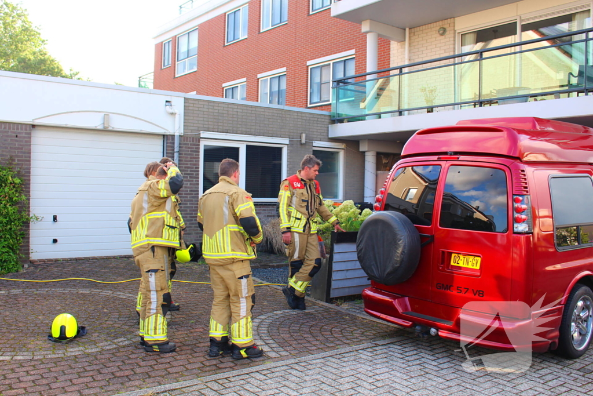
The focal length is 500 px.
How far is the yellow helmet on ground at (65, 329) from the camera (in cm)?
509.8
